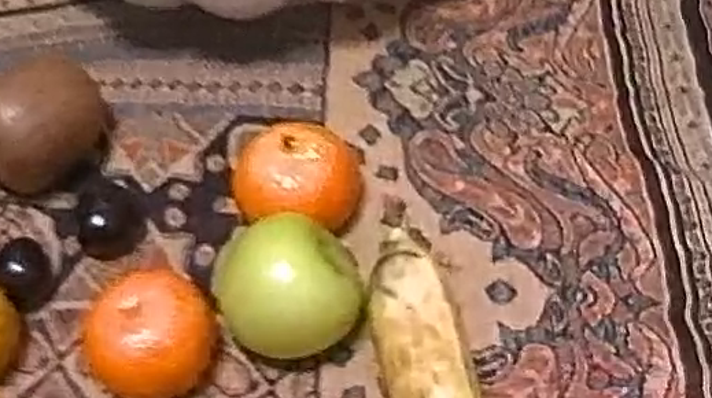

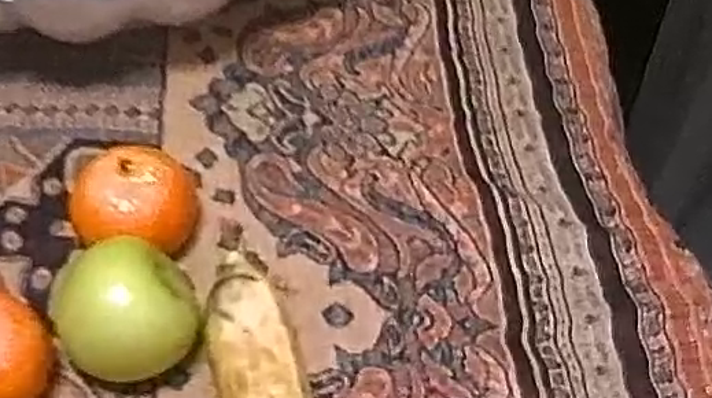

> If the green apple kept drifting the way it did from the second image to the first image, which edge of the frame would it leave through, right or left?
right
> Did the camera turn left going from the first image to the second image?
no
